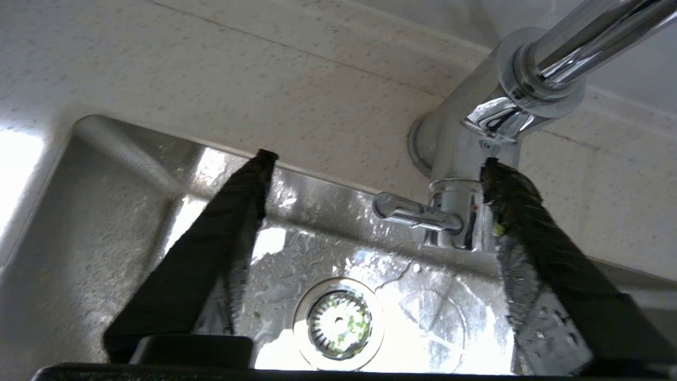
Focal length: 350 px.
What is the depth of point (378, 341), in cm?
43.1
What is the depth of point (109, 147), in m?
0.260
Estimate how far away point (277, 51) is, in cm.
25.2
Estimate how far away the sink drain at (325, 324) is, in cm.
43.9
